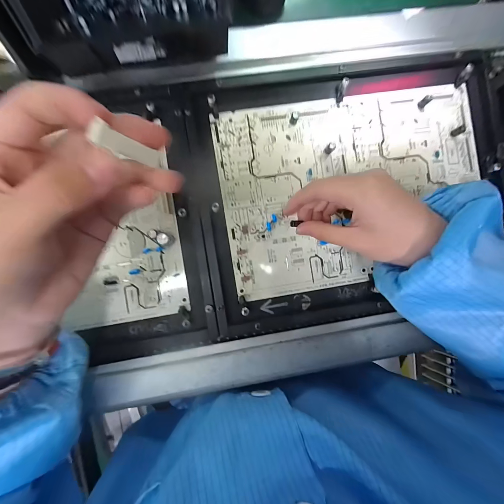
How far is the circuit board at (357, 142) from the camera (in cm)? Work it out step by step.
Opposite edges: (222, 206), (478, 164)
True size ≈ 28.1 cm
Apparent size = sqrt((478 - 222)^2 + (206 - 164)^2) = 259 px
Focal length ≈ 250 px
Depth = focal length * true size / apparent size = 250 * 28.1 / 259 = 27.1 cm
